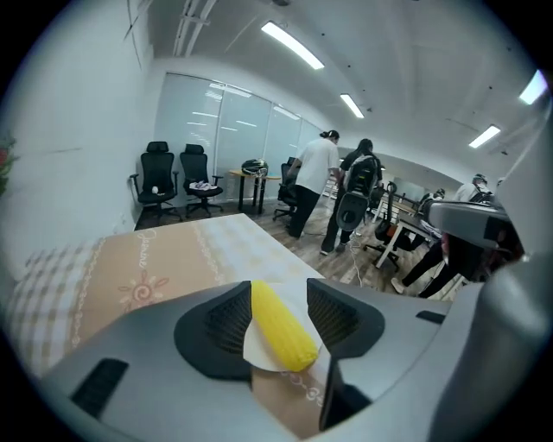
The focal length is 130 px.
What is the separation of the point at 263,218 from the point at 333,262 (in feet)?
4.175

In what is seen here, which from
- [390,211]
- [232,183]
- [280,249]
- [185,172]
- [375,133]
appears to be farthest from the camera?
[375,133]

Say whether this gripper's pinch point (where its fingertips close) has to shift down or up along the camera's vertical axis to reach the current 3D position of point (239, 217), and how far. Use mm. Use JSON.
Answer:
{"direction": "up", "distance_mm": 63}

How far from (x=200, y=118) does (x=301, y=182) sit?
189.0 cm

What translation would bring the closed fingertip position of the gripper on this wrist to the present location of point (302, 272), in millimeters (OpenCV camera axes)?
(52, 75, 194)

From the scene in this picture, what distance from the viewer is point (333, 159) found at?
1391mm

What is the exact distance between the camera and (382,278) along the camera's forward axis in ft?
4.325

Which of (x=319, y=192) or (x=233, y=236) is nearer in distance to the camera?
(x=233, y=236)

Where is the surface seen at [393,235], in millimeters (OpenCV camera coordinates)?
(1498, 204, 1383)

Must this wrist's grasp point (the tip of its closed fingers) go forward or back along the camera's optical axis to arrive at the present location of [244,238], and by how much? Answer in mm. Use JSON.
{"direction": "forward", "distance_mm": 281}

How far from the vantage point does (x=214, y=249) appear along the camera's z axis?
324 millimetres

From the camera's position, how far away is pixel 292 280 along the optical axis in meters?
0.279

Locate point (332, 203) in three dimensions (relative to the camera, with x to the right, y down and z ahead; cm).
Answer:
(172.0, -52.2, 399.8)

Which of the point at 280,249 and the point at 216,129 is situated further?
the point at 216,129

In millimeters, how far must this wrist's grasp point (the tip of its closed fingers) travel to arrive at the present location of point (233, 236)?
314

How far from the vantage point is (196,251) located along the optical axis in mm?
299

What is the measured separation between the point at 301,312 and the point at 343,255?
172.1cm

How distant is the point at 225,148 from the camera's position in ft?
6.838

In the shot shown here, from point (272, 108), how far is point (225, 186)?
1884mm

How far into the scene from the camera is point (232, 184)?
2.507 meters

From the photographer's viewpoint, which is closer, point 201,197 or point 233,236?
point 233,236

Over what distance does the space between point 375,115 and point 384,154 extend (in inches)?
51.25

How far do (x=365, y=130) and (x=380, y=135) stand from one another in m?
0.504

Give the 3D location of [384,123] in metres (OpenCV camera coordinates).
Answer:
(3.222, -2.902, 2.780)

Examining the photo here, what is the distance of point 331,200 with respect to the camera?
169.46 inches

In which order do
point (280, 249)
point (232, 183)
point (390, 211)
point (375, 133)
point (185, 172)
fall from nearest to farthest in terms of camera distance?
point (280, 249), point (390, 211), point (185, 172), point (232, 183), point (375, 133)

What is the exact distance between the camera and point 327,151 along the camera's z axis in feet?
4.494
